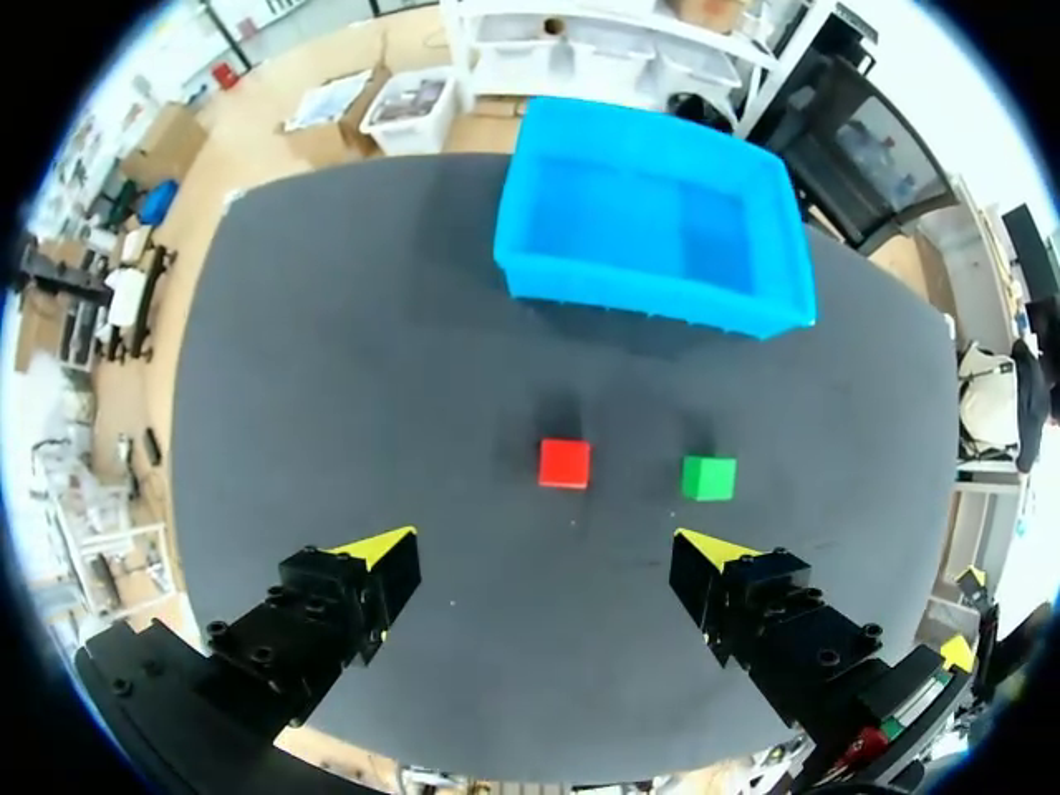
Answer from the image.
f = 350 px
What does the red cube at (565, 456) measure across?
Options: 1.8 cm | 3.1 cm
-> 3.1 cm
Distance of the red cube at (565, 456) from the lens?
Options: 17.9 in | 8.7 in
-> 8.7 in
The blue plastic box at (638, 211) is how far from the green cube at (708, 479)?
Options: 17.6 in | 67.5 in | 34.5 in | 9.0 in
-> 9.0 in
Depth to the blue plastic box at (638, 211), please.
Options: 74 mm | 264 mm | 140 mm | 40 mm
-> 264 mm
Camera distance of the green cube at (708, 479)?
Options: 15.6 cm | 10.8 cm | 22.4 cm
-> 22.4 cm
